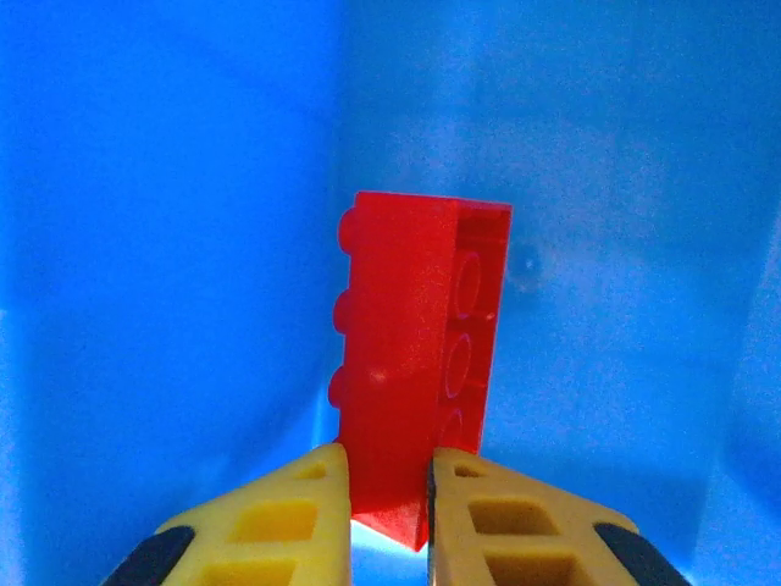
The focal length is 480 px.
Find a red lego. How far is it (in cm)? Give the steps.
Pixel: (416, 314)
Opposite edges: (389, 535), (428, 197)
Apparent size = √((428 − 389)² + (535 − 197)²) = 340 px
Actual size ≈ 5.7 cm
Depth = focal length × actual size / apparent size = 480 × 5.7 / 340 = 8.0 cm
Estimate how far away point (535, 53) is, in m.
0.13
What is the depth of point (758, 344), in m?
0.14
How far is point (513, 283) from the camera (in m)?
0.15
